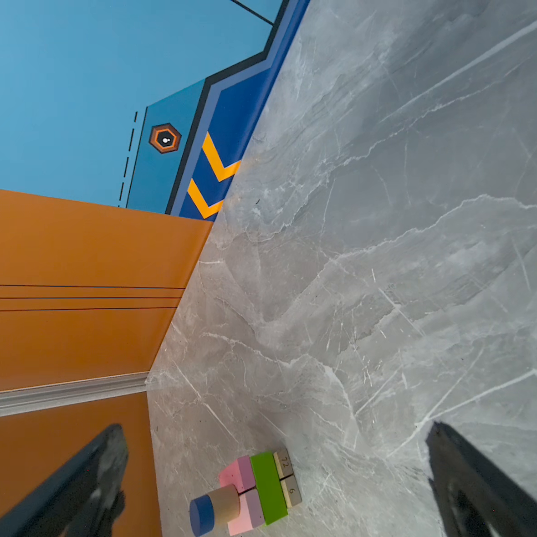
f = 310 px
1. Tell me which way, left or right, the TCP should go for the tower at column 252, row 488. Reply in plain English.
Left, judging by the image.
2. How far ahead of your fingertips is the tower at column 252, row 488, counting only the way the gripper faces? I need it in cm. Reply in plain English.
I'd say 13.1 cm.
3. image from the wrist: is it up or down to get on the tower at column 252, row 488
Reply in plain English.
I'd say down.
